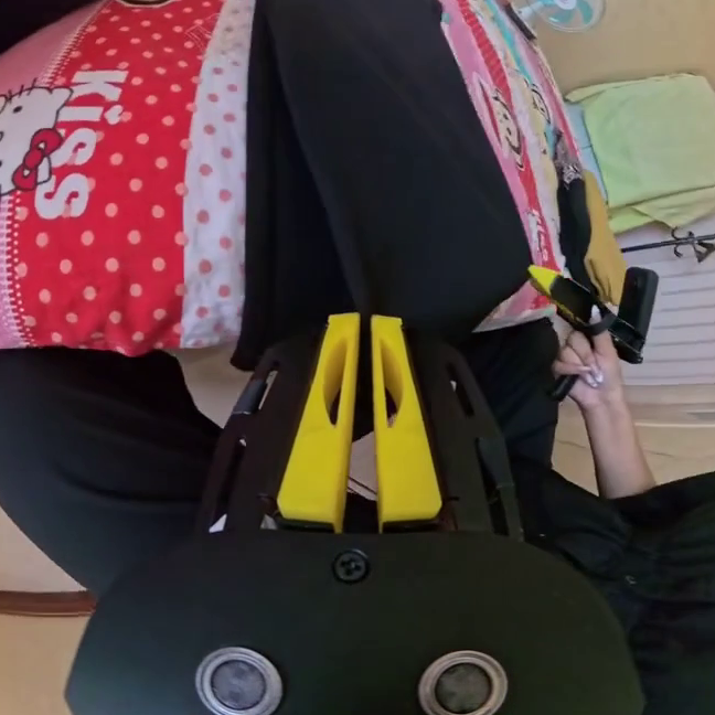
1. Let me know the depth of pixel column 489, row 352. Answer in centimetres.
51.5 centimetres.
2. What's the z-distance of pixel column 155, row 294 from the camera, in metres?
0.156 metres from the camera.
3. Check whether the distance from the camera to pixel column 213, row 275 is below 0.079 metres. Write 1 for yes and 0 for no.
0
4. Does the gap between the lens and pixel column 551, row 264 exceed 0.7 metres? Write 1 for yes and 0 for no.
0
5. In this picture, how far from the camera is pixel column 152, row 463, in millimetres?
Around 164 millimetres.
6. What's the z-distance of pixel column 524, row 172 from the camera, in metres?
That's 0.466 metres.
